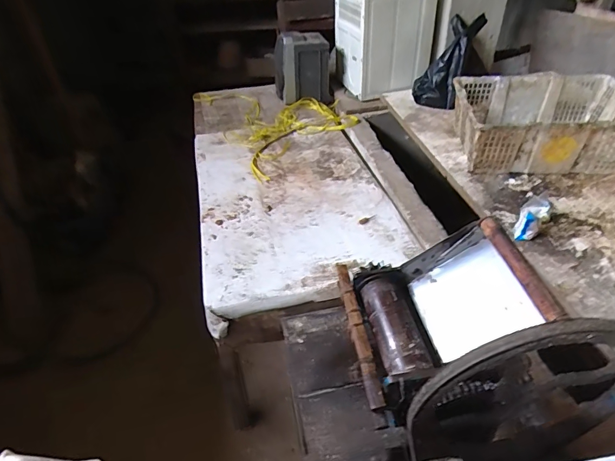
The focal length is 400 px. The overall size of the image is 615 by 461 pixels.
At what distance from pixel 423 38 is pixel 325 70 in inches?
17.37

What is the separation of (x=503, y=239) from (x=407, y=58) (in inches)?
50.81

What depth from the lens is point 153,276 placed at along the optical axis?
1840mm

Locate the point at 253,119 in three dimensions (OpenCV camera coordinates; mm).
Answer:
(-218, -444, 1592)

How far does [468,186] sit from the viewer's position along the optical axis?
1146 millimetres

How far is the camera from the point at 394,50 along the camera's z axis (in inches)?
61.22

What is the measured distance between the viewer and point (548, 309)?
423 millimetres

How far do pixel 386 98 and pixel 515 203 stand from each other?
0.751 metres

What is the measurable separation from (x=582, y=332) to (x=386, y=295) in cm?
23.8

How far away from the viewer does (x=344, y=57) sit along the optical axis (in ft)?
5.596

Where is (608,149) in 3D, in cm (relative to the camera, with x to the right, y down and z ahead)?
(80.8, -21.7, 108.6)

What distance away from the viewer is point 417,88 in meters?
1.530

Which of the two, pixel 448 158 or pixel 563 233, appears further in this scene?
pixel 448 158

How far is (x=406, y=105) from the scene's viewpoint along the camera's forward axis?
1.538 m

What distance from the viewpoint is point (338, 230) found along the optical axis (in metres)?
1.079

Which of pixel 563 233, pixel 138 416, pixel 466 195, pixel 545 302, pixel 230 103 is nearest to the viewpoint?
pixel 545 302

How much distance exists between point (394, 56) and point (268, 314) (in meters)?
1.174

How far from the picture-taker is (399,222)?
1085mm

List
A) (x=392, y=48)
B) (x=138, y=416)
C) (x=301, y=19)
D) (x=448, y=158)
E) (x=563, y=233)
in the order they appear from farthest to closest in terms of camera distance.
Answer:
(x=301, y=19) → (x=392, y=48) → (x=138, y=416) → (x=448, y=158) → (x=563, y=233)

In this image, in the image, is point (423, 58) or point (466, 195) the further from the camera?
point (423, 58)

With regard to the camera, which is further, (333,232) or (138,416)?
(138,416)

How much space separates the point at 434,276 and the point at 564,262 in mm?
498

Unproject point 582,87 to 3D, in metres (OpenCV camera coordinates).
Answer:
(0.875, -0.454, 1.285)
